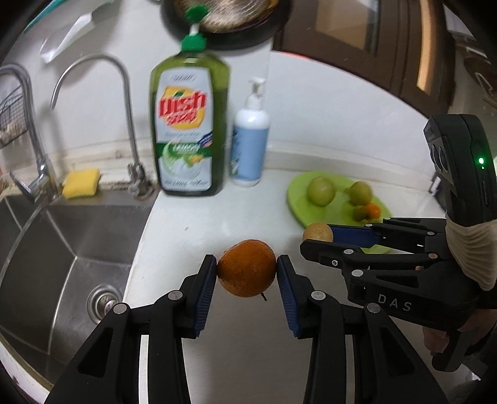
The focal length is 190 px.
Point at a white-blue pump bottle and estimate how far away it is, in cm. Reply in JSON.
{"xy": [251, 128], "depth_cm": 26.9}
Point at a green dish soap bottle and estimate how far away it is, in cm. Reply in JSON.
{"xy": [189, 86], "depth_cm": 18.8}
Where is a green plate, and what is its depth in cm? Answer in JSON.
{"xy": [337, 212], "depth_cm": 31.2}
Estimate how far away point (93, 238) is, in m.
0.34
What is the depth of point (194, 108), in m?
0.21
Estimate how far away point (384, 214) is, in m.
0.30
